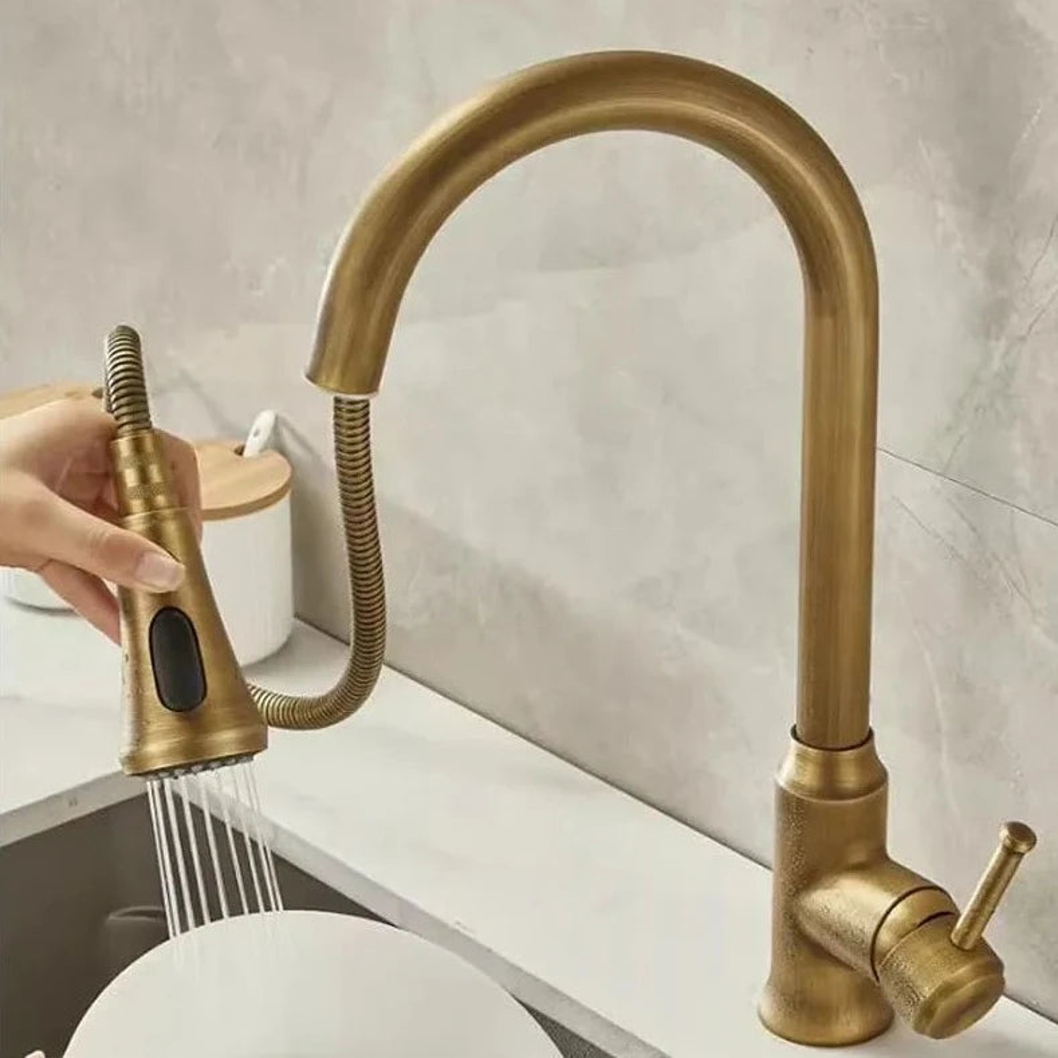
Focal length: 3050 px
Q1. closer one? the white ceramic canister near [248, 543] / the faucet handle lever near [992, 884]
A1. The faucet handle lever.

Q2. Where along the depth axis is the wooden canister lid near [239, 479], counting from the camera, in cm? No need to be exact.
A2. 168 cm.

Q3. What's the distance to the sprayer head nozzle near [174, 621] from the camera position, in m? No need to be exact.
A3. 1.18 m.

